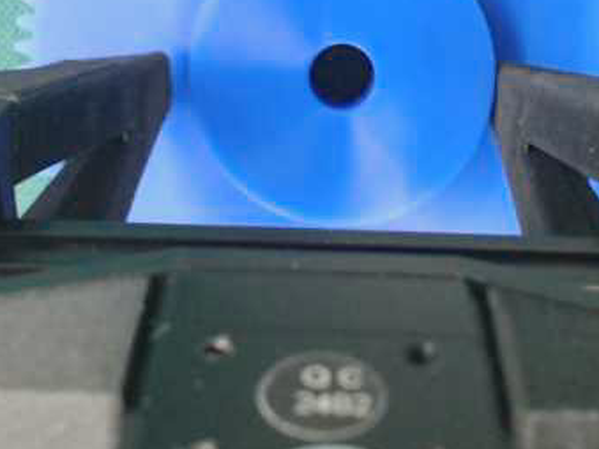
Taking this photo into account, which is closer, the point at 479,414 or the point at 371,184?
the point at 479,414

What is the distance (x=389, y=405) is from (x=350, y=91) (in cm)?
13.4

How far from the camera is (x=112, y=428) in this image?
0.09m

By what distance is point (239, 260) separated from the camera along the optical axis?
0.10 metres

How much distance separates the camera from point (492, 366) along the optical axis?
0.09 metres

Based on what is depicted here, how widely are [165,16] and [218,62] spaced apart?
0.01 meters

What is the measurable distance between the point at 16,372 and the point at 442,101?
0.13 meters

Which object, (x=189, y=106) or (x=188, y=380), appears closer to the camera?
(x=188, y=380)

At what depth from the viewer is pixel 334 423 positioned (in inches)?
3.28

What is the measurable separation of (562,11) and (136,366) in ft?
0.47

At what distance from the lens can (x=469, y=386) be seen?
0.286ft

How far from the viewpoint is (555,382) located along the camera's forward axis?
3.50 inches

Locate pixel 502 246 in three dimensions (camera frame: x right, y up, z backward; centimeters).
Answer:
(2.3, -0.3, -13.1)

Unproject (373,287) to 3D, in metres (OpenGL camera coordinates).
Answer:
(0.006, -0.005, -0.099)

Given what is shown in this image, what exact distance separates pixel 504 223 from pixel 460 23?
0.04 m

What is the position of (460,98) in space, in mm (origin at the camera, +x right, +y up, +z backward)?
(29, 23, -209)

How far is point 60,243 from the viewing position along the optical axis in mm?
128

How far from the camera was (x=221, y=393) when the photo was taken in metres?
0.09

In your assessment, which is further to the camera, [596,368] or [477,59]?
[477,59]

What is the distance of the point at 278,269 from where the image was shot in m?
0.10

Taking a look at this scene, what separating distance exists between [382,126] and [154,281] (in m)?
0.12
